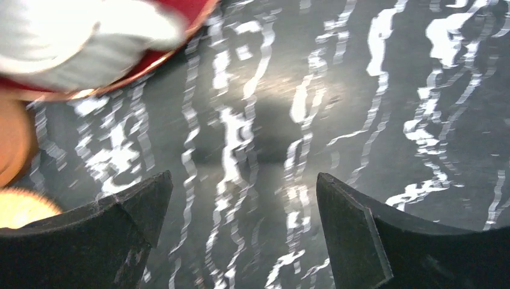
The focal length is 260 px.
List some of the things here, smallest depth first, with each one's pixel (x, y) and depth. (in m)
1. orange round coaster: [18, 137]; 0.220 m
2. orange round coaster: [19, 208]; 0.236 m

